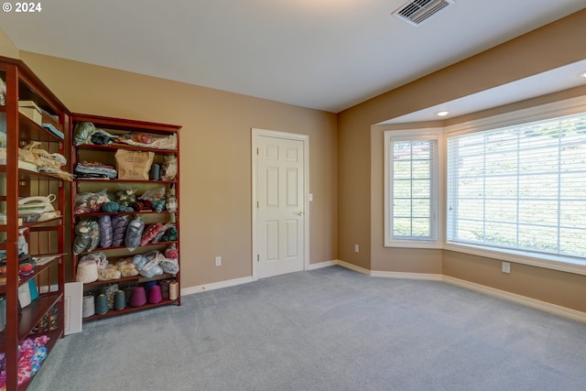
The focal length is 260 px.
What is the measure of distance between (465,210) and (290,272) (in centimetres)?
260

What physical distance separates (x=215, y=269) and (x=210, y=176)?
1223mm

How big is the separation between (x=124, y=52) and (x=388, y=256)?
4.02 metres

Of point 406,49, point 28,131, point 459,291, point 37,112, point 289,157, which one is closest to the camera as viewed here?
point 37,112

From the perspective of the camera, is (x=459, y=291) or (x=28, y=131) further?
(x=459, y=291)

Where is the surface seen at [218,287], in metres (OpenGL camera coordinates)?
(-0.97, -1.21, -3.40)

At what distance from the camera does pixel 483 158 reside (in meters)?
3.25

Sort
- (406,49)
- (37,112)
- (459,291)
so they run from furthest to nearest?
1. (459,291)
2. (406,49)
3. (37,112)

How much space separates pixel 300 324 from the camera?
8.09 feet

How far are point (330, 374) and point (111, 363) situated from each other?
62.5 inches

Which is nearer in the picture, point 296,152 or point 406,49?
point 406,49

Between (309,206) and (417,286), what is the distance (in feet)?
6.24

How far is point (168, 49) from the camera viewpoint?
2.48m

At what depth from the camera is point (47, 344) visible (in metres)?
1.94

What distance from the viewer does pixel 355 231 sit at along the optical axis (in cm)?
421

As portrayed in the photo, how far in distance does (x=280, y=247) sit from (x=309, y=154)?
1.57 metres

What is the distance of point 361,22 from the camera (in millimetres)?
2123

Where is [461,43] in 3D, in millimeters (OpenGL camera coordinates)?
(1560, 1403, -2402)

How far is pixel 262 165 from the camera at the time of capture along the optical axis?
380 centimetres

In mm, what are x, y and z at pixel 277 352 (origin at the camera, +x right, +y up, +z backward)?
(-118, -1229, -2031)

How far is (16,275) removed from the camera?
1448 millimetres

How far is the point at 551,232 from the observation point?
2.73 meters

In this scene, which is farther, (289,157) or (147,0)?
(289,157)
